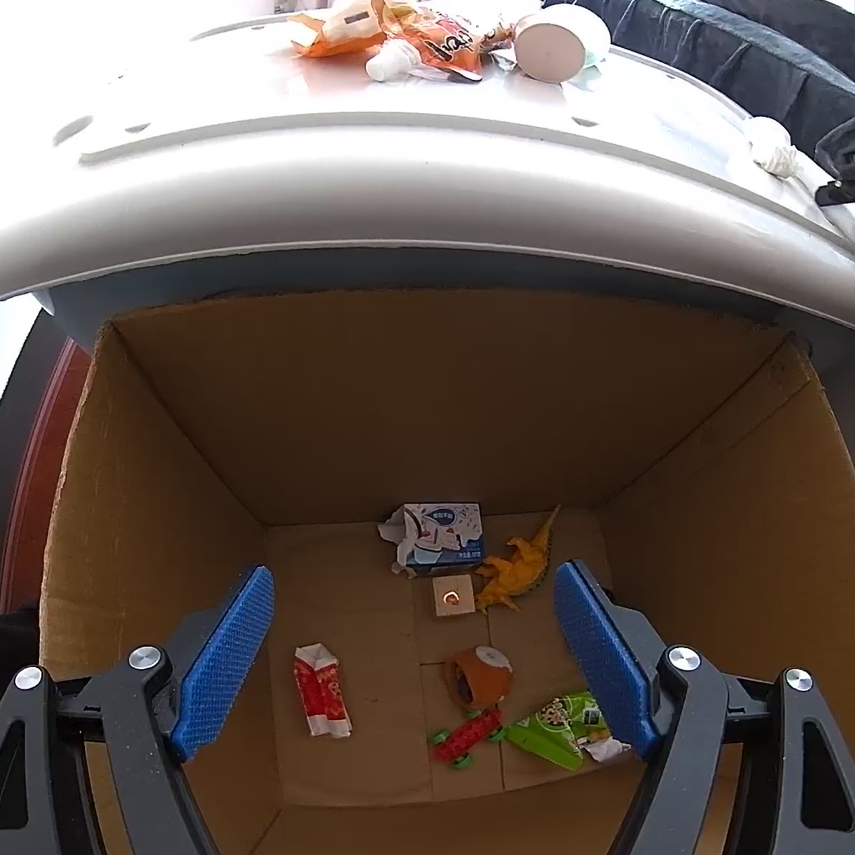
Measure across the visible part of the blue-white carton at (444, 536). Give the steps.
Real size ~ 8.7 cm
Edges: (387, 540), (482, 534)
Size in pixels = sqrt((482 - 387)**2 + (540 - 534)**2) = 95 px
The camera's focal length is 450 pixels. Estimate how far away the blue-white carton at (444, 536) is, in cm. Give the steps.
Distance from the camera = focal length * real size / size in pixels = 450 * 8.7 / 95 = 41.2 cm
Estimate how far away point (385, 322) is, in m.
0.18
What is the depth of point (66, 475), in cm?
12.0
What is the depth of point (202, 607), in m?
0.24
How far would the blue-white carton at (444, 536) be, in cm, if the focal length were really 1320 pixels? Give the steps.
Distance from the camera = focal length * real size / size in pixels = 1320 * 8.7 / 95 = 120.9 cm
